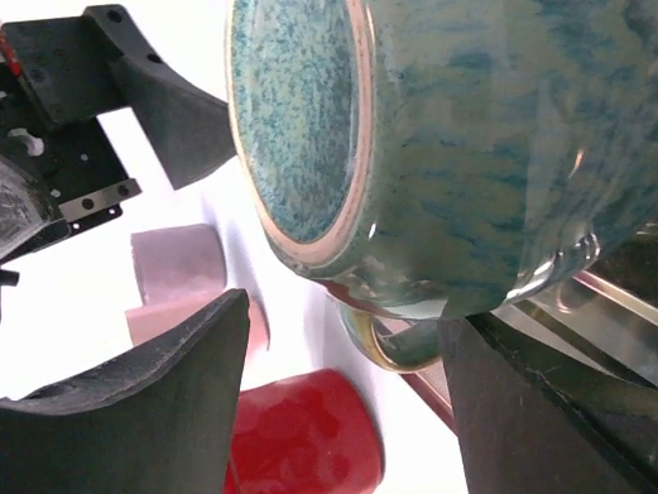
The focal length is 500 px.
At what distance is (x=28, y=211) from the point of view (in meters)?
0.156

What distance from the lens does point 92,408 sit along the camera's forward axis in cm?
6.3

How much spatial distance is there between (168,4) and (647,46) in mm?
588

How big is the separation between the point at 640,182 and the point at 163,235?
0.501 m

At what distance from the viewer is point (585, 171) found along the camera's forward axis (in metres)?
0.075

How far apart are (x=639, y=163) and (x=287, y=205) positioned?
71 millimetres

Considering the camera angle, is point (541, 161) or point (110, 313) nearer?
point (541, 161)

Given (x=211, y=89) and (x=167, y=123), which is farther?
(x=211, y=89)

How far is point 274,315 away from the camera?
1.397 feet

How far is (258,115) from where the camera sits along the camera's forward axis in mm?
121

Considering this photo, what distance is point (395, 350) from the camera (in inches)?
6.23

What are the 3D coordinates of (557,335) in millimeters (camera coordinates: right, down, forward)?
(75, 29, 161)

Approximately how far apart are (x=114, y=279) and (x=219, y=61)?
18.59 inches

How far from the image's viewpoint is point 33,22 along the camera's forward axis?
0.786ft

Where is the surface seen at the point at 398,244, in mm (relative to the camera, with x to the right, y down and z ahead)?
(12, -1, 84)

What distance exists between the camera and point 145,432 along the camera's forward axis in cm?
7.5

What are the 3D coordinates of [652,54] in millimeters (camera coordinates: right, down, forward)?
(48, -28, 71)

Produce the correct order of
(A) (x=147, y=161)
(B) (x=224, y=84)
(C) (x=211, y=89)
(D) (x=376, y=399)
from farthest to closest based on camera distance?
(A) (x=147, y=161), (C) (x=211, y=89), (B) (x=224, y=84), (D) (x=376, y=399)

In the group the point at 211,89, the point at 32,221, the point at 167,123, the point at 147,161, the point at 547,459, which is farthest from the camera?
the point at 147,161

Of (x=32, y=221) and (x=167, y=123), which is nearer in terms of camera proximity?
(x=32, y=221)

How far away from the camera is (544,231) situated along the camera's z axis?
0.081 metres

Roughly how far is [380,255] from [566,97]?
1.53 inches
